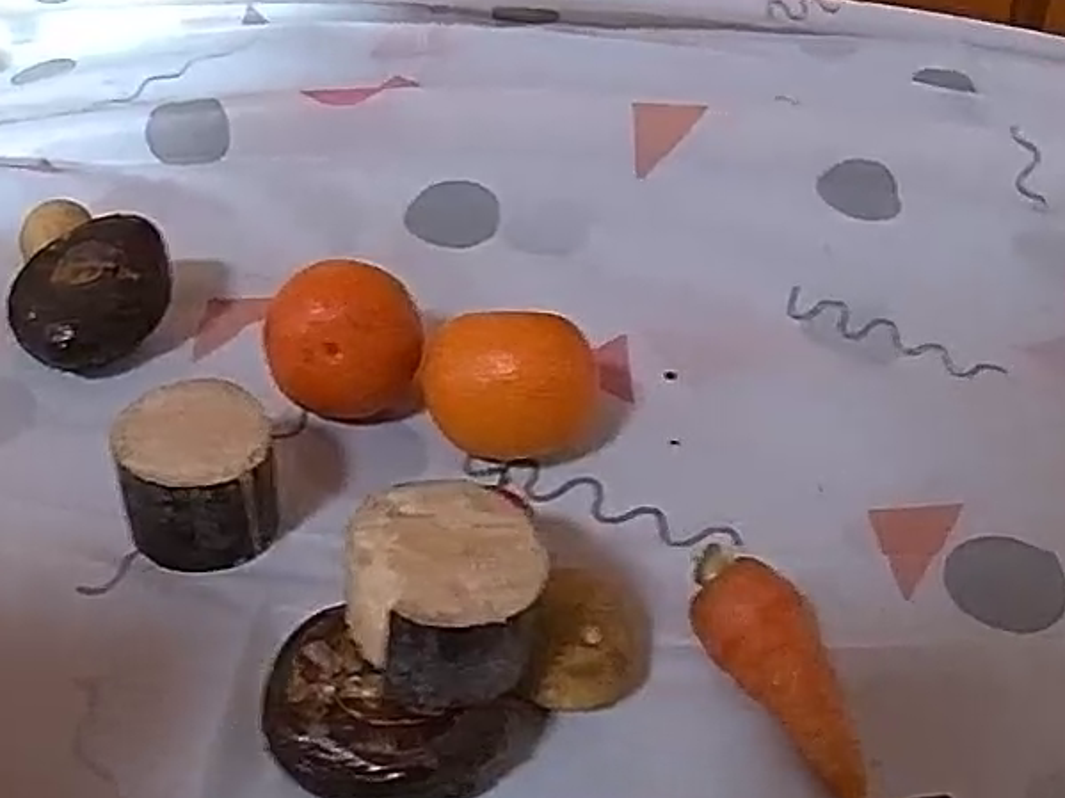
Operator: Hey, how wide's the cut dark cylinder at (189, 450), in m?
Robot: Looks like 0.033 meters.
